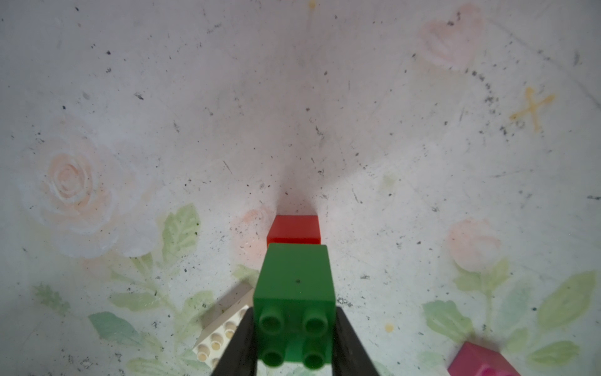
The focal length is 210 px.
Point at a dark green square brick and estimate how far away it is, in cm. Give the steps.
Location: (295, 298)
Opposite edges: (254, 304), (335, 307)
Size in pixels = sqrt((335 - 254)^2 + (307 - 304)^2) = 81 px
Actual size ≈ 3.1 cm
Depth = focal length * actual size / size in pixels = 210 * 3.1 / 81 = 8.0 cm
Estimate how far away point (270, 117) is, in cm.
14.4
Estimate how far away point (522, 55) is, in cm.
12.7
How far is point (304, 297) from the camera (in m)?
0.08
